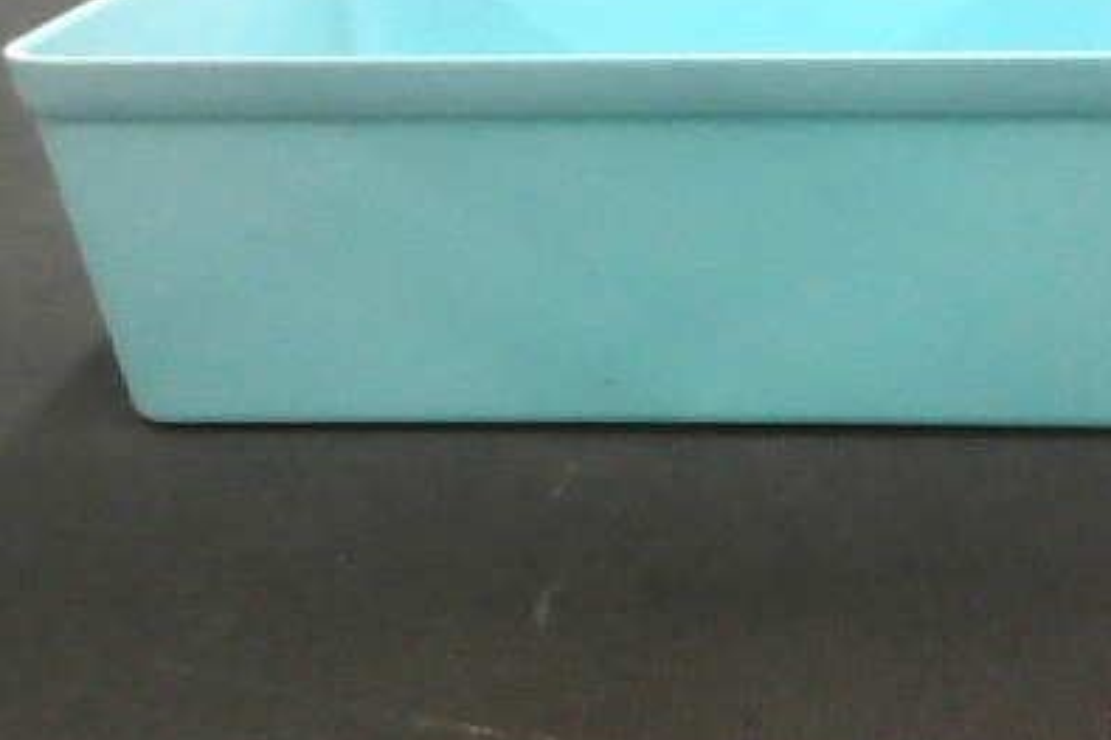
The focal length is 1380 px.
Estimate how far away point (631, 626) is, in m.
0.29
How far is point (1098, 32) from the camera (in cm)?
53.4
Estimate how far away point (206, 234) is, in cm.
33.0
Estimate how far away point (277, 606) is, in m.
0.29
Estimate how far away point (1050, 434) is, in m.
0.35
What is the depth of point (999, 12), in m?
0.53
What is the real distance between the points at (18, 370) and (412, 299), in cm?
13.8
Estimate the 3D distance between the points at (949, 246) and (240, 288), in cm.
17.2
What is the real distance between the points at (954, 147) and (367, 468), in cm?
16.4
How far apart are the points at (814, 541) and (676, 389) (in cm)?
5.7
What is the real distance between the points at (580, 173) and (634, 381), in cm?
5.7
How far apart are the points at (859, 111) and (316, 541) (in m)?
0.16
